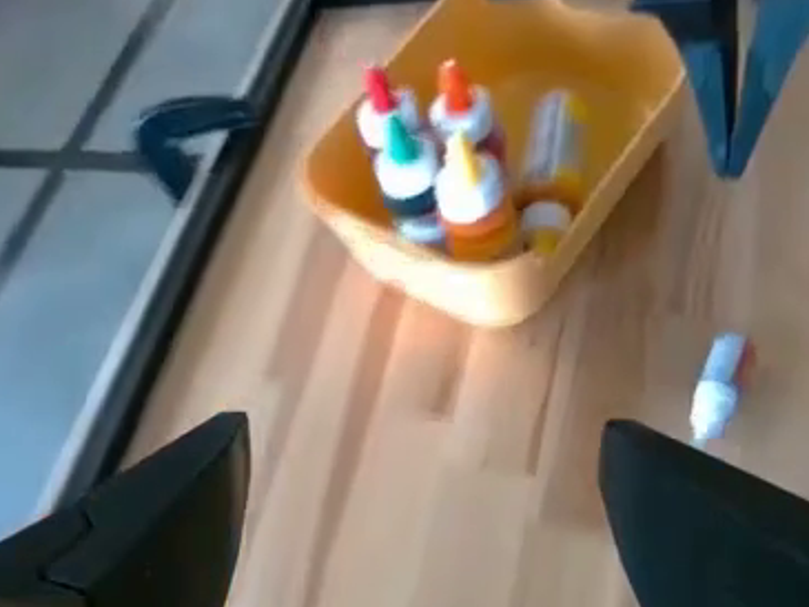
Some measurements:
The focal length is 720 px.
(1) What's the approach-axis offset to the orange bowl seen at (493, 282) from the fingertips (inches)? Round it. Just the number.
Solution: 9
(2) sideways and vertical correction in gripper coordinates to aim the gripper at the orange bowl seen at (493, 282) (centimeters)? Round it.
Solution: 4 to the right and 4 down
